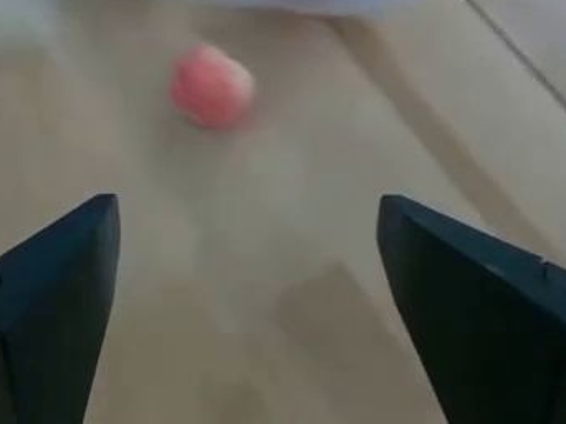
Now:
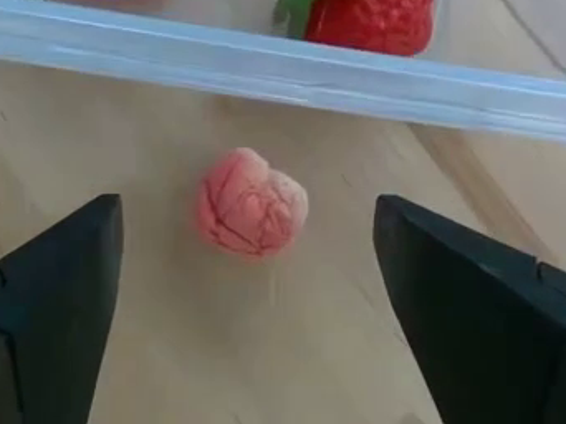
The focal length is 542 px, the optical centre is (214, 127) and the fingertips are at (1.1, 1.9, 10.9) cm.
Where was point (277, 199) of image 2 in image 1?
[231, 79]
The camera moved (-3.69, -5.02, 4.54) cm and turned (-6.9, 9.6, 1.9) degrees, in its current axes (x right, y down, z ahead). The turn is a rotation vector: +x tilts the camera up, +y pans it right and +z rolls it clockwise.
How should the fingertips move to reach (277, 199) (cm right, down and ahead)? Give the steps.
In image 1: (231, 79)
Lens distortion: small
With the camera's turn undone = (231, 79) rotated by (6.9, -9.6, -1.9) degrees = (136, 12)
Parallax in y = 12 - 199 = -187 px
Pixels from centre = 12 - 127 = -115 px
Depth = (focal length · move down - pixels from centre · move ahead) / parallax = (542 · (-5.02) - (-115) · 4.54) / (-187) = (-2720.84 - (-522.1)) / (-187) = -2198.74 / (-187) = 11.8 cm
Right of the camera = (x - centre x) · depth / focal length = (277 - 214) · 11.8 / 542 = 1.4 cm
Down from the camera = (y - centre y) · depth / focal length = (199 - 127) · 11.8 / 542 = 1.6 cm
Offset = (right, down, depth) - fingertips = (1.4, 1.6, 11.8) - (1.1, 1.9, 10.9) = (0.3, -0.3, 0.9) cm
Between the fingers? maybe
